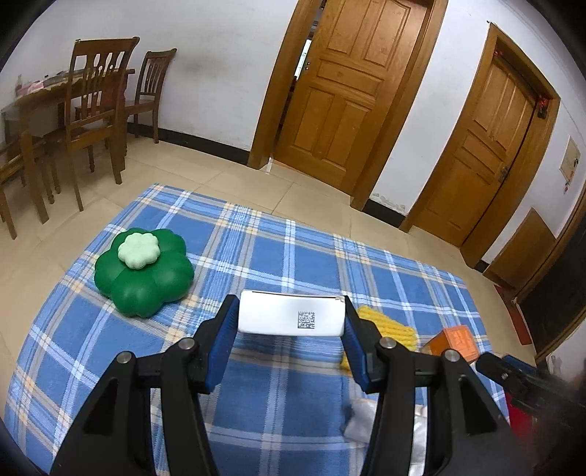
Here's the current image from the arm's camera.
**Question:** How far away does the white box located at [291, 317] sit from the point where this was shot? [m] Number only.
**Answer:** 0.10

**Question:** So how far is the spot at [334, 311] from the spot at [365, 77]? [m] Number only.
**Answer:** 1.86

**Question:** How much distance separates the camera from the spot at [334, 311]? [m] Number only.
**Answer:** 0.10

**Question:** i need the depth for the plaid worktop located at [278, 256]
[m] Number only.
**Answer:** 0.25

**Question:** What's the distance to the spot at [365, 77] from the camera position? [m] Number only.
**Answer:** 1.31

**Question:** What distance separates the spot at [334, 197] from the camera? [m] Number only.
**Answer:** 1.75

**Question:** what depth is the spot at [355, 276] at
[m] Number only.
**Answer:** 0.26

**Question:** From where this photo was taken, how far away is the spot at [349, 92]? [m] Number only.
**Answer:** 1.44

